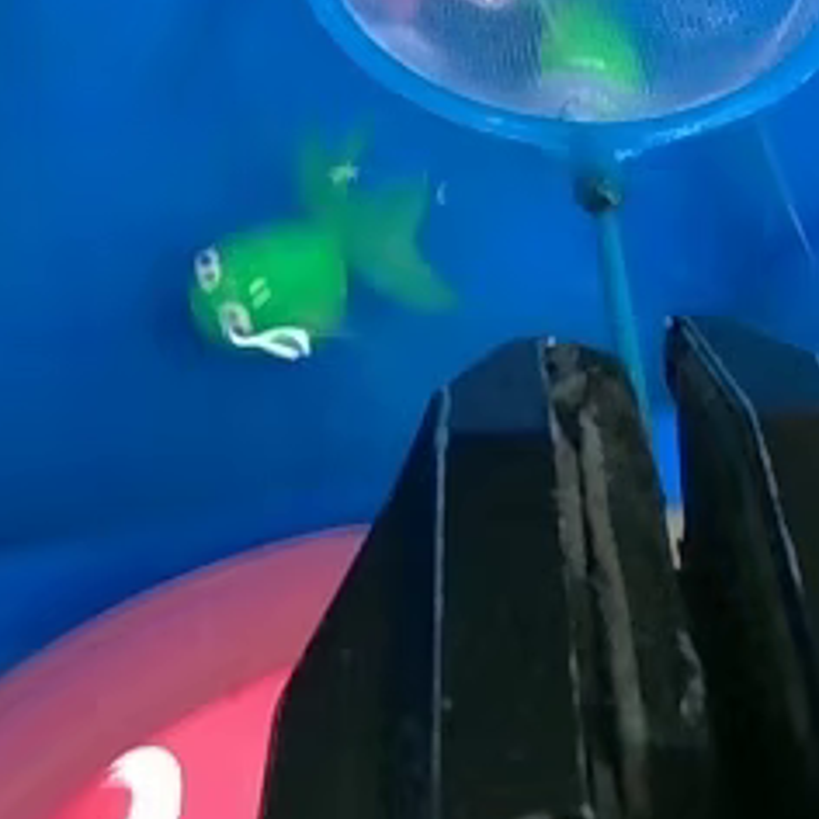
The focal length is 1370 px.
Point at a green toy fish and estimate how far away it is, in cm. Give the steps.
Pixel: (268, 293)
Edges: (192, 293), (424, 210)
Size in pixels = sqrt((424 - 192)^2 + (293 - 210)^2) = 246 px
Actual size: about 3.8 cm
Depth = focal length * actual size / size in pixels = 1370 * 3.8 / 246 = 21.2 cm
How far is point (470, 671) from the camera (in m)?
0.060
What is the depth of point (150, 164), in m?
0.202
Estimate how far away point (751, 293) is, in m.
0.218
